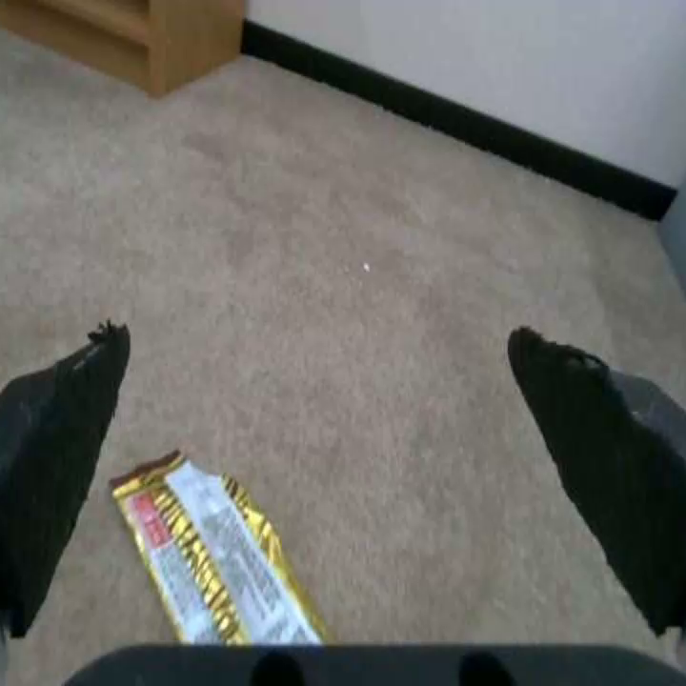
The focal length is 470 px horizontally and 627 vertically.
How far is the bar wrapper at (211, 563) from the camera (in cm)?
26.9
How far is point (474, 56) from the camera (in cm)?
82.6
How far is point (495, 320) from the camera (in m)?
0.515
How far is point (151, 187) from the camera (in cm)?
55.1
